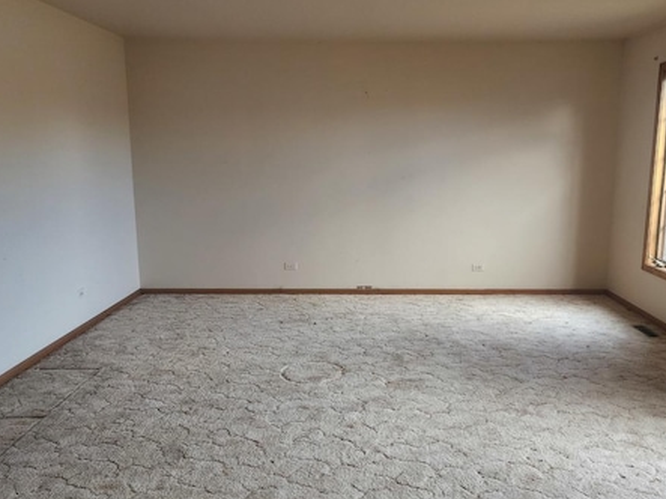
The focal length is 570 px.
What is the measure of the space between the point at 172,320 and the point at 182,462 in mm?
2552

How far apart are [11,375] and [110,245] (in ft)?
6.02

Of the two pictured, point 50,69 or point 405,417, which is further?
point 50,69

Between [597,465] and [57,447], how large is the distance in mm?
2764

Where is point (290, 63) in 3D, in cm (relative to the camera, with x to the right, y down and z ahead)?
(-42, -190, 591)

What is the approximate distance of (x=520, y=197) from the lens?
19.4ft

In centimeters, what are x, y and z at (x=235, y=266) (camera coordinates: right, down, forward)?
(-104, 19, 625)

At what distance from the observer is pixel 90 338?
4.80 meters

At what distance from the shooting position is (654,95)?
4.95 metres

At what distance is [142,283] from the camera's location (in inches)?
249

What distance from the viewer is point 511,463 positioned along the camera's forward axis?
276 centimetres

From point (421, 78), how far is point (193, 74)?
2.34m

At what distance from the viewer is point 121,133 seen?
5885 millimetres

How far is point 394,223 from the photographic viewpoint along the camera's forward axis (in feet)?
19.9

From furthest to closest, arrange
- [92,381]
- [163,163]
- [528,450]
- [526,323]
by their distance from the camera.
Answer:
[163,163] > [526,323] > [92,381] > [528,450]

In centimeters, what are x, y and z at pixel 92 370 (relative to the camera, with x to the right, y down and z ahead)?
(-168, 85, 413)

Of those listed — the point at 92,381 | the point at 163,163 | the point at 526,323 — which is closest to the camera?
the point at 92,381

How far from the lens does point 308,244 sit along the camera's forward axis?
6.16 m

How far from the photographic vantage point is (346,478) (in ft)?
8.79

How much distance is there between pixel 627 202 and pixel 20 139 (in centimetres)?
529

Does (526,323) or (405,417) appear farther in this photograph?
(526,323)

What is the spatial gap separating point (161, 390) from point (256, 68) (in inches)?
139
